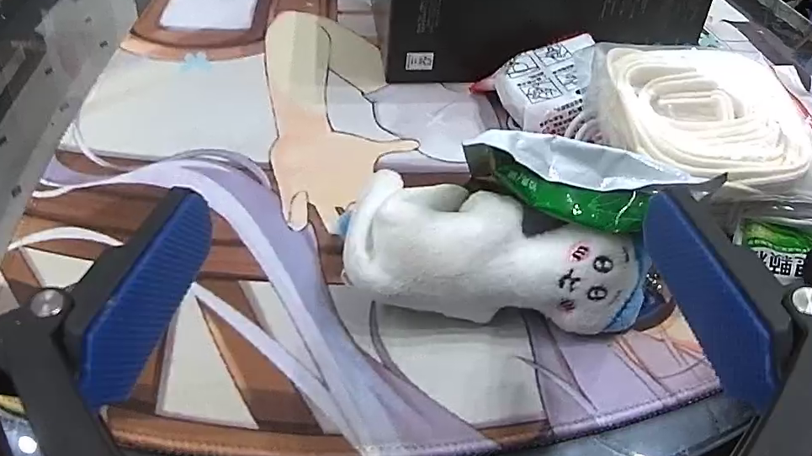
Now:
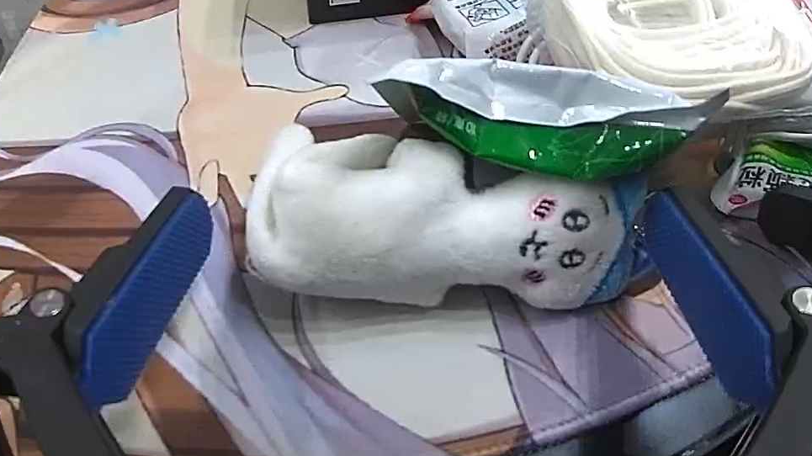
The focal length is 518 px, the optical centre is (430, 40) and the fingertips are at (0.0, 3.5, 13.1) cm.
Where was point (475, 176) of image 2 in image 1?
[528, 223]
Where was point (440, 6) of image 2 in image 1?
[503, 81]
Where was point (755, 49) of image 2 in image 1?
[762, 145]
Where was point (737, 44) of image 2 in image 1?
[748, 140]
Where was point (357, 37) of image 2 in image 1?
[427, 99]
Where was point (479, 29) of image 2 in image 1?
[536, 105]
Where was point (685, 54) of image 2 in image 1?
[707, 143]
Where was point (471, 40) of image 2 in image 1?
[529, 114]
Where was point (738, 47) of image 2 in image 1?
[749, 142]
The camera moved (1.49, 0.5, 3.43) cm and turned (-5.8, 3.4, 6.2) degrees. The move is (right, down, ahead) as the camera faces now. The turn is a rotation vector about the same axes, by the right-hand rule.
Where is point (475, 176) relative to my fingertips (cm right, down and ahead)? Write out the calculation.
Same point in image 1: (528, 223)
Lens distortion: too large to triangulate
Depth ≈ 11.2 cm
Right of the camera = (x − centre x) × depth ÷ focal length = (475 − 430) × 11.2 ÷ 518 = 1.0 cm
Down from the camera = (y − centre y) × depth ÷ focal length = (176 − 40) × 11.2 ÷ 518 = 2.9 cm
From the fingertips = (right, down, depth) − fingertips = (1.0, 2.9, 11.2) − (0.0, 3.5, 13.1) = (1.0, -0.6, -1.9) cm
Between the fingers? yes
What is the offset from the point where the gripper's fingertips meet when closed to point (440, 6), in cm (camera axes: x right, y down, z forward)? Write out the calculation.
Same point in image 1: (503, 81)
Lens distortion: small
With the camera's turn undone = (503, 81) rotated by (5.8, -3.4, -6.2) degrees = (473, 22)
Parallax in x = 473 − 440 = 33 px
Pixels from centre = 473 − 430 = 43 px
Depth = (focal length × move right − pixels from centre × move ahead) ÷ parallax = (518 × 1.49 − 43 × 3.43) ÷ 33 = (771.82 − 147.49) ÷ 33 = 624.33 ÷ 33 = 18.9 cm
Right of the camera = (x − centre x) × depth ÷ focal length = (440 − 430) × 18.9 ÷ 518 = 0.4 cm
Down from the camera = (y − centre y) × depth ÷ focal length = (6 − 40) × 18.9 ÷ 518 = -1.2 cm
From the fingertips = (right, down, depth) − fingertips = (0.4, -1.2, 18.9) − (0.0, 3.5, 13.1) = (0.4, -4.7, 5.8) cm
Between the fingers? no
